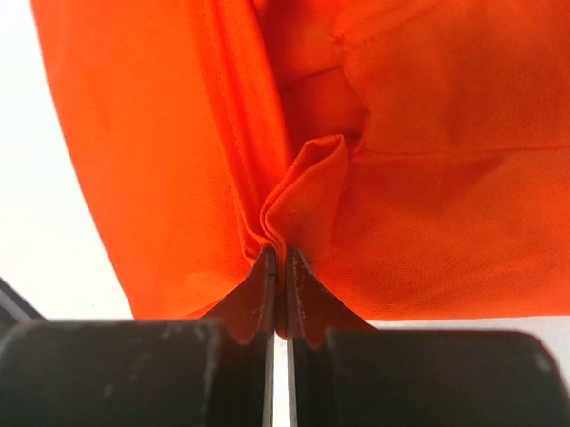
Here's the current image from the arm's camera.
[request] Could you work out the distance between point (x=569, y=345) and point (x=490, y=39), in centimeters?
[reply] About 12.9 cm apart.
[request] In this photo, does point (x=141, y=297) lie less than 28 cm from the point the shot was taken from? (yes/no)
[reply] Yes
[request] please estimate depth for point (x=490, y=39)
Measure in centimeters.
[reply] Point (x=490, y=39) sits about 14.1 cm away.
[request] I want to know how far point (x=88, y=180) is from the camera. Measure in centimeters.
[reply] I'd say 21.4 cm.
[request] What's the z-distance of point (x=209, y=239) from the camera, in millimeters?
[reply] 185 mm from the camera.
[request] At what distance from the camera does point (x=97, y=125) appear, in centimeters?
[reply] Its depth is about 20.3 cm.
